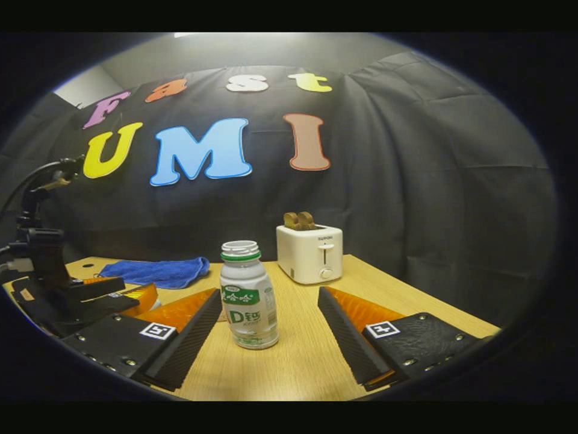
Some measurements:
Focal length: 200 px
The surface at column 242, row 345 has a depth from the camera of 195 mm.
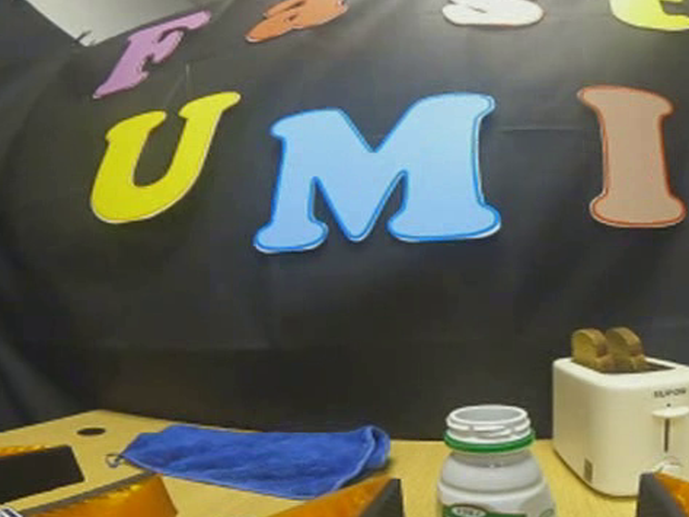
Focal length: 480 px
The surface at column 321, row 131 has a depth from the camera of 750 mm.
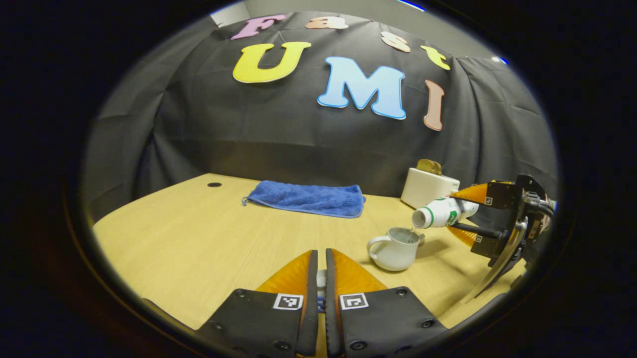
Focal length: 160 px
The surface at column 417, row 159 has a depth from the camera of 649 mm.
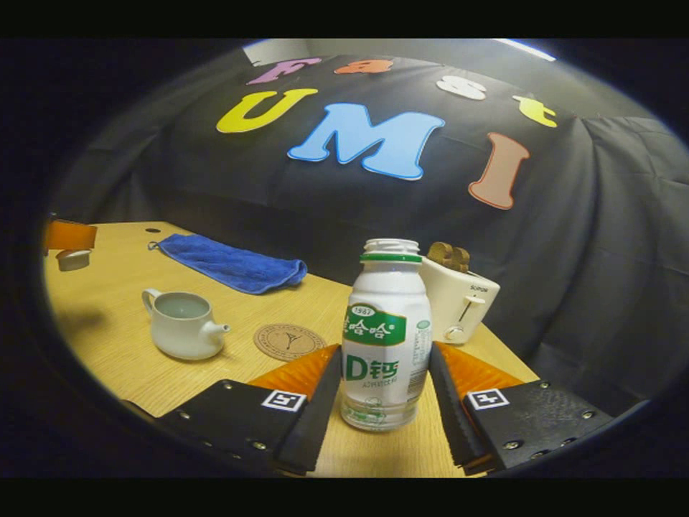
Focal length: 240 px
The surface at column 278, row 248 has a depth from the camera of 657 mm.
